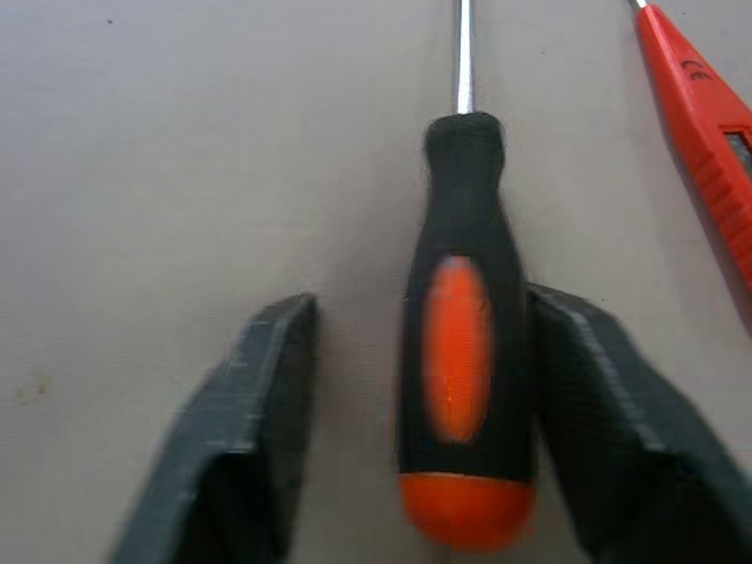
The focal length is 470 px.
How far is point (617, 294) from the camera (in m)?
0.10
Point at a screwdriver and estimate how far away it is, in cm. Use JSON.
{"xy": [465, 405], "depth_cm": 7.6}
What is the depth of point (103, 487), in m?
0.09
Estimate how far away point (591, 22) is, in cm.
13.3
